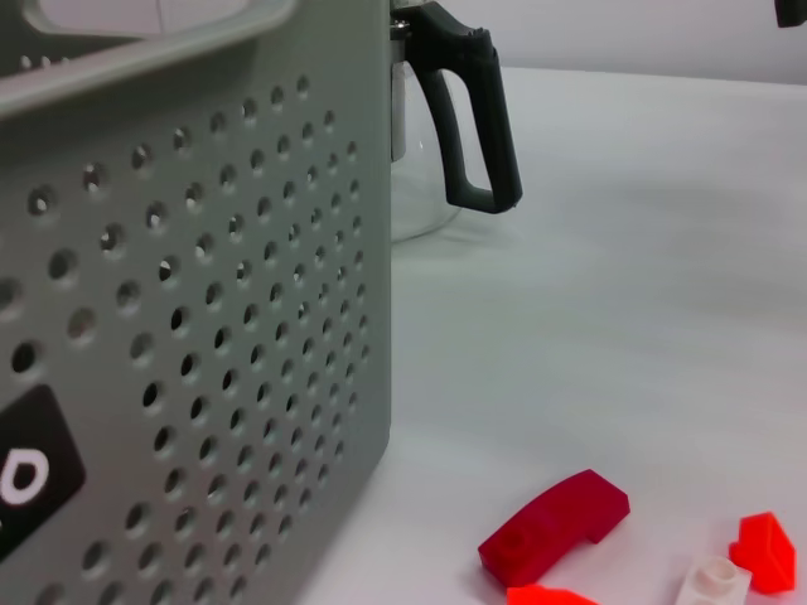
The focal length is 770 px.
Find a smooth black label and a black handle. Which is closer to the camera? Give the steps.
Smooth black label: at (40, 460), depth ≈ 11.8 cm
Black handle: at (441, 43), depth ≈ 37.2 cm
Compare the depths: 11.8 < 37.2
Closer to the camera: smooth black label
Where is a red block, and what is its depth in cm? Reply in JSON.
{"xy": [584, 507], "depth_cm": 23.3}
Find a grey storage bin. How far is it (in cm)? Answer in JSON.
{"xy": [194, 177], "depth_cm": 13.9}
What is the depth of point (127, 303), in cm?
12.9
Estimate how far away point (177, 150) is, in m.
0.133
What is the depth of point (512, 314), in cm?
35.7
